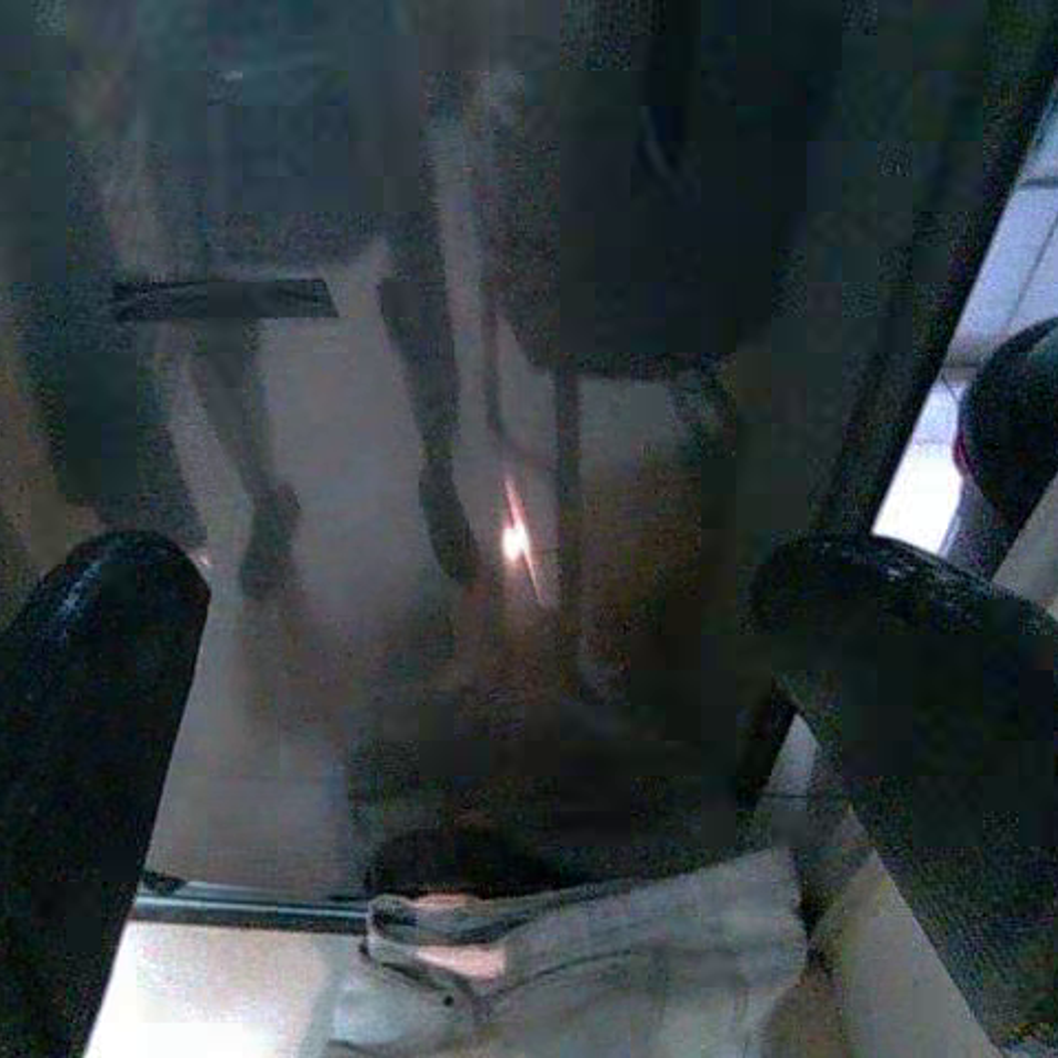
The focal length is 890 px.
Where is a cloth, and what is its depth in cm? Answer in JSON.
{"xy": [675, 968], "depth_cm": 65.5}
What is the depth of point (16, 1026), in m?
0.062
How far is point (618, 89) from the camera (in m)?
0.278
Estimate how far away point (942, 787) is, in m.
0.075
